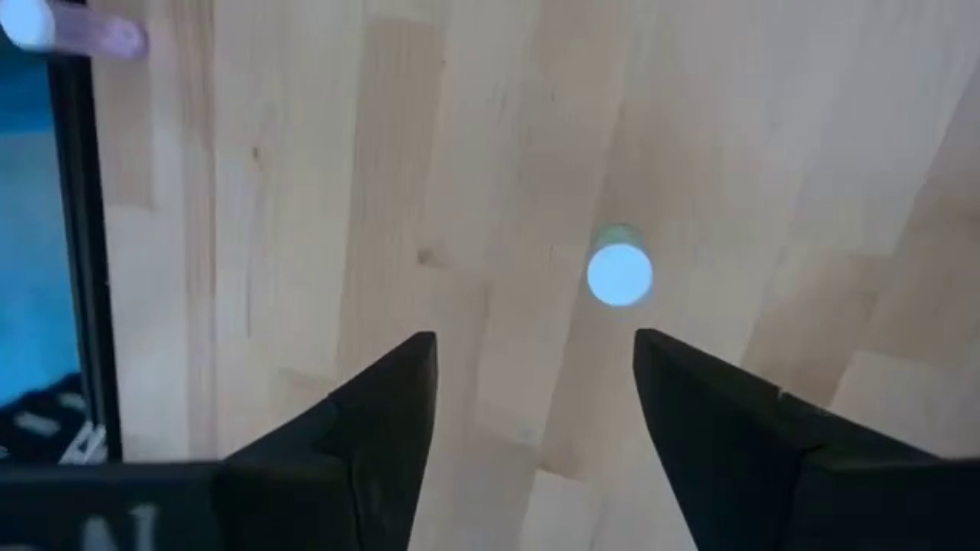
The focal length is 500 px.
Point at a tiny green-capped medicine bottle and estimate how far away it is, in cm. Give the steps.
Pixel: (622, 274)
Opposite edges: (588, 265), (651, 265)
Size in the image = 651 - 588 = 63 px
Real size: about 2.5 cm
Distance = focal length * real size / size in the image = 500 * 2.5 / 63 = 19.8 cm
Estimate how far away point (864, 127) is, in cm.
22.2
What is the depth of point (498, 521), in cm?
32.8
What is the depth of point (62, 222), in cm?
36.2
